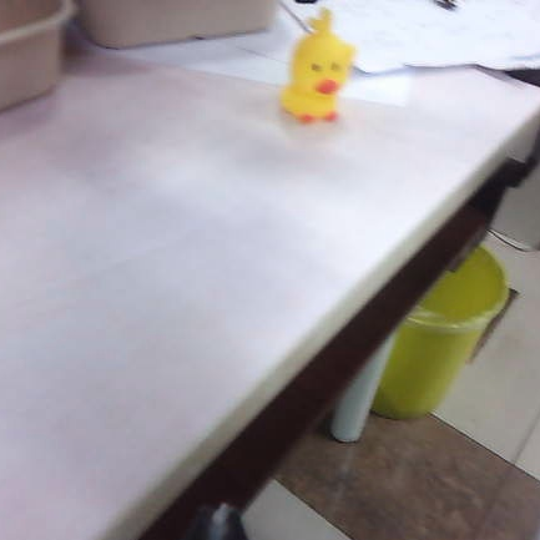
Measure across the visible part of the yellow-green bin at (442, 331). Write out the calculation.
Physical size: about 34.4 cm
Edges: (386, 416), (492, 254)
Size in pixels = sqrt((492 - 386)^2 + (416 - 254)^2) = 194 px
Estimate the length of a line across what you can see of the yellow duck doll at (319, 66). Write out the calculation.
Physical size: about 3.4 cm
Edges: (293, 59), (347, 74)
Size in pixels = sqrt((347 - 293)^2 + (74 - 59)^2) = 56 px
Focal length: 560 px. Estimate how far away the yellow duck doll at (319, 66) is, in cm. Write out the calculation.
Distance from the camera = focal length * physical size / size in pixels = 560 * 3.4 / 56 = 34.0 cm
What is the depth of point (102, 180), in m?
0.301
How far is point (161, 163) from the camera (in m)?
0.316
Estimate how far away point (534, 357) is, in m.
1.191
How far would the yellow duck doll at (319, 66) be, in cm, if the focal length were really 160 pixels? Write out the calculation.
Distance from the camera = focal length * physical size / size in pixels = 160 * 3.4 / 56 = 9.7 cm
